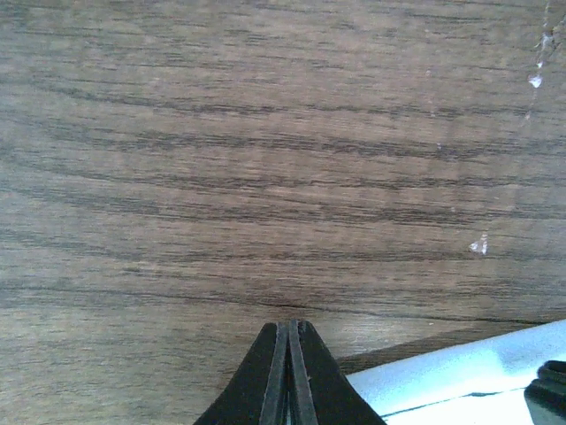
<question>Is pixel (337,349) less than 2 inches from the camera? True or false?</question>
<answer>false</answer>
<question>From where this photo was taken, how far away is pixel (110,225)? A rough figure will do.</question>
<answer>4 inches</answer>
<question>In this picture, how far from the camera is pixel (469,267)? A rough figure will do.</question>
<answer>4 inches</answer>
<question>Please determine how far apart pixel (283,236) and pixel (489,201) are. A rough figure will do.</question>
<answer>2 inches</answer>
<question>From where this photo was taken, how far away is pixel (95,48)? A rough figure will do.</question>
<answer>3 inches</answer>
<question>How far apart, point to point, are pixel (95,48) and pixel (318,55)? A rough figure will do.</question>
<answer>2 inches</answer>
<question>Depth of pixel (283,236) from the viewer? A rough figure will do.</question>
<answer>4 inches</answer>
<question>Determine whether pixel (318,55) is positioned at a distance of less than 1.8 inches from the camera. True or false?</question>
<answer>false</answer>
